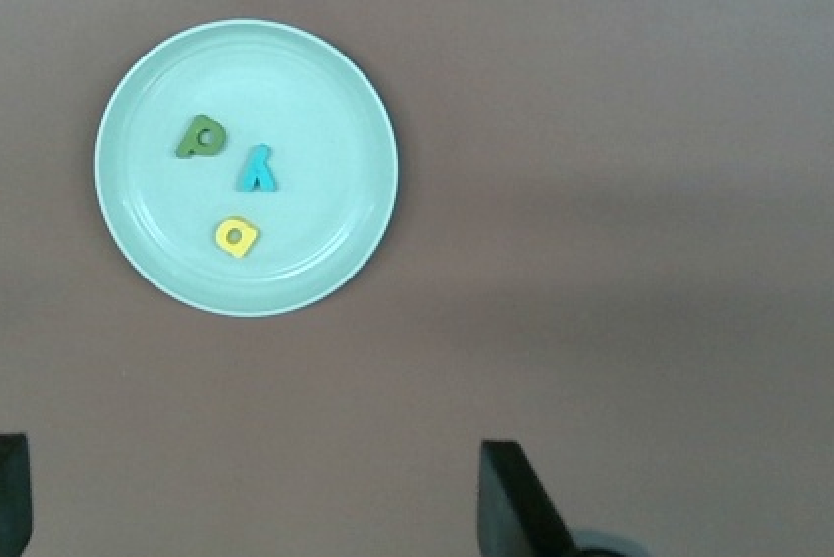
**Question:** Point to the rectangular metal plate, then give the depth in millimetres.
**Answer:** This image doesn't seem to have a rectangular metal plate in it.

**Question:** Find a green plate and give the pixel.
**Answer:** 308,86

